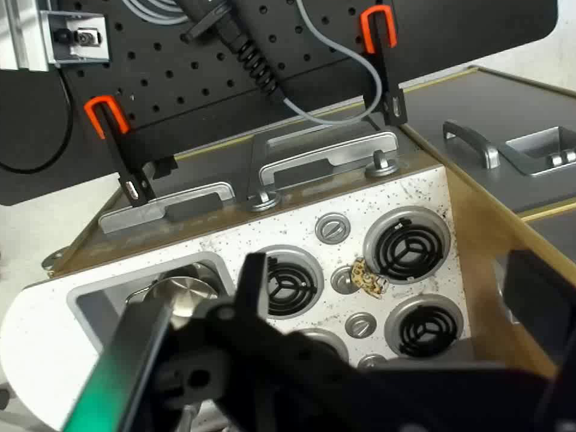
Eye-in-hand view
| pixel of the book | Book not visible. |
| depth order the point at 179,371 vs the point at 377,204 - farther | The point at 377,204. |
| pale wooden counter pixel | No pale wooden counter in view. |
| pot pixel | 183,294 |
